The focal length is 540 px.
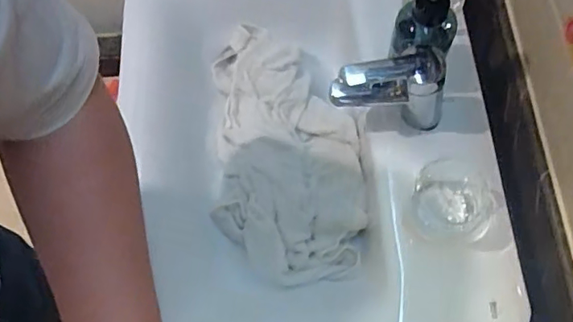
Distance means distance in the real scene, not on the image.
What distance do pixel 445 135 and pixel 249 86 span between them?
10.58 inches

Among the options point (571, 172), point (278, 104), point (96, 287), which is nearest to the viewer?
point (96, 287)

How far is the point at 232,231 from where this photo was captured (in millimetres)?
660

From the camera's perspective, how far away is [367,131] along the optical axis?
639 mm

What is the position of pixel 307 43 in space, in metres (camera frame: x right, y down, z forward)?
(0.029, -0.166, 0.755)

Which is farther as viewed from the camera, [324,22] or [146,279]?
[324,22]

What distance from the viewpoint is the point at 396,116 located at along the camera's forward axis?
2.107 ft

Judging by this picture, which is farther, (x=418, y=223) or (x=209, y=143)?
(x=209, y=143)

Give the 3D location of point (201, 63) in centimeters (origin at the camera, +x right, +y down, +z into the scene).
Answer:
(-11.8, -13.6, 74.6)

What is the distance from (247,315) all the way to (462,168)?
0.953ft

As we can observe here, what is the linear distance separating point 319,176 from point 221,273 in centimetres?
16.6

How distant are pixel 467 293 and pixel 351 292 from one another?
5.10 inches

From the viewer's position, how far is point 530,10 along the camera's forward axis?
0.642m

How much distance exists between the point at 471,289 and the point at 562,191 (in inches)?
5.65

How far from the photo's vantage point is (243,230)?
0.657 m

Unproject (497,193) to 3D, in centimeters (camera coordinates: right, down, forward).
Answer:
(23.1, 3.6, 58.6)

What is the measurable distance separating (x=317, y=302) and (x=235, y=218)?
0.142 m

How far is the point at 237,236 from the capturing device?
2.159 feet

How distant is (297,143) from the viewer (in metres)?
0.705

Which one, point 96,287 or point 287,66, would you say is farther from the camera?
point 287,66

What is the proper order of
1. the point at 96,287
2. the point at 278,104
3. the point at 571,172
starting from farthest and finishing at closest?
the point at 278,104 > the point at 571,172 > the point at 96,287

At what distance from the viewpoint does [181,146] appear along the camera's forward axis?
28.29 inches

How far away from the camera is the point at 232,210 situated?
0.661 m
